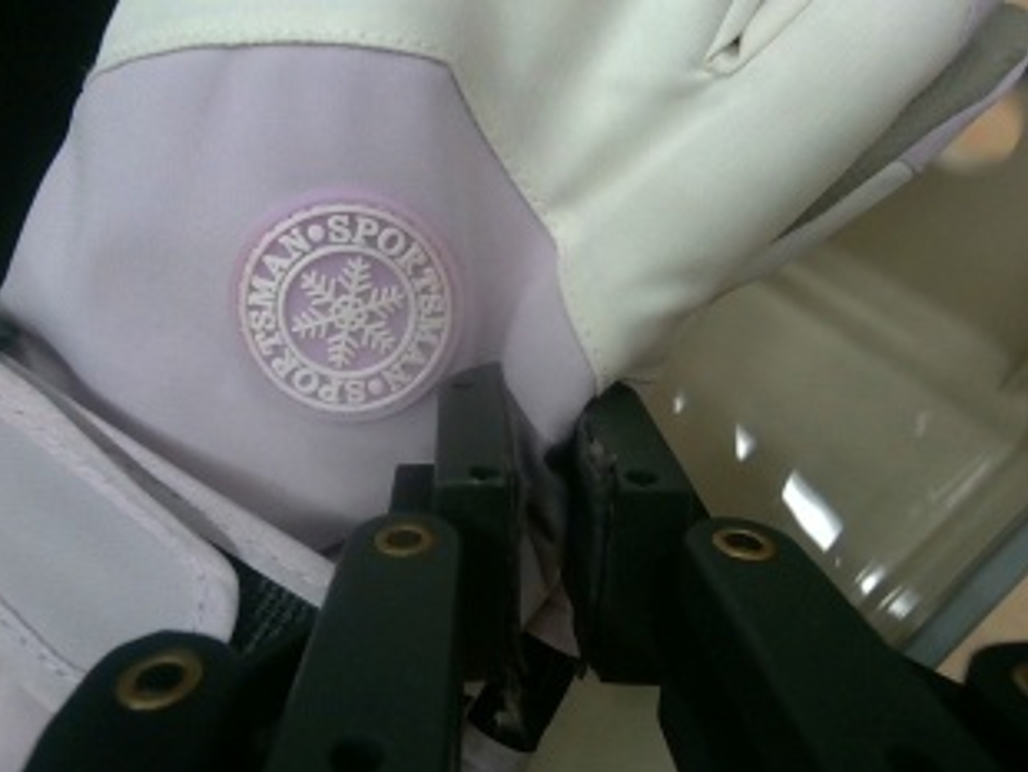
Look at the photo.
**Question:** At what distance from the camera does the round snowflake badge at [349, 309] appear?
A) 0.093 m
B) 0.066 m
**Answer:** A) 0.093 m

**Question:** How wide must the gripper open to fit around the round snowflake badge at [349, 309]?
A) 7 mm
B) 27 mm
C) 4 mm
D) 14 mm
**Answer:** B) 27 mm

